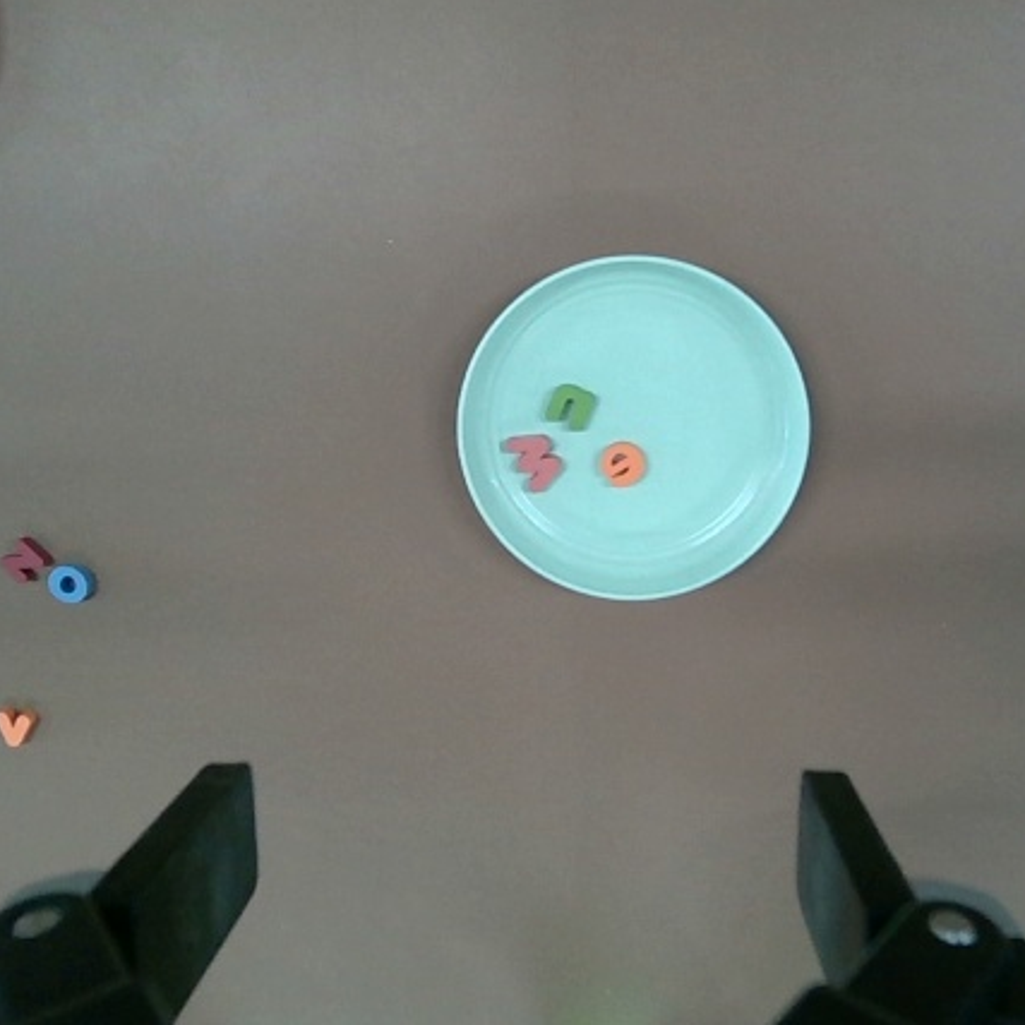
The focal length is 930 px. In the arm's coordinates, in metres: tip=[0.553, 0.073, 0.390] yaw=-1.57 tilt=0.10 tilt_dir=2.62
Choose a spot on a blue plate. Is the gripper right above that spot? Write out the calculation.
Blue plate: at (690, 370)
Going straight down, the gripper lands at: (605, 419)
Error right in the picture ≈ 0.049 m
Error up in the picture ≈ 0.029 m
Picture right, in the arm's axes = (cos(yaw), sin(yaw)) = (cos(-1.57), sin(-1.57)) = (0.001, -1.000)
Picture up, in the arm's axes = (-sin(yaw), cos(yaw)) = (1.000, 0.001)
Move = error right * picture right + error up * picture up = 0.049 * (0.001, -1.000) + 0.029 * (1.000, 0.001) = (0.029, -0.049) m
Target = tip + move = (0.553, 0.073) + (0.029, -0.049) = (0.582, 0.024) m
Distance to move = sqrt(0.029^2 + (-0.049)^2) = 0.057 m
Lined up (within 0.02 m)? 0.057 >= 0.02, so no
